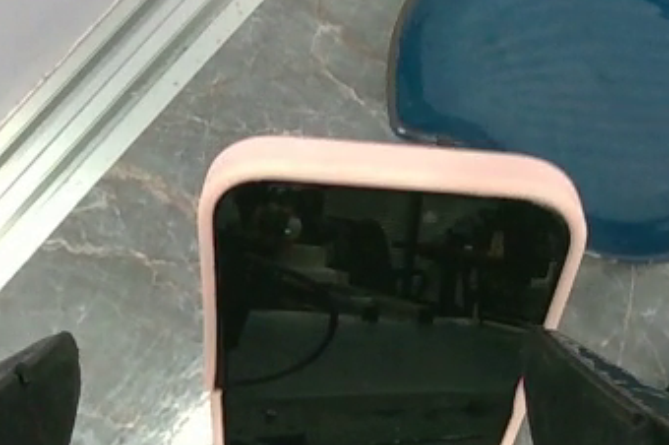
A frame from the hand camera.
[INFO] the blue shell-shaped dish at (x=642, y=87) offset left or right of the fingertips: right 15 cm
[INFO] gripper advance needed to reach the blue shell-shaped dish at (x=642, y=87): 19 cm
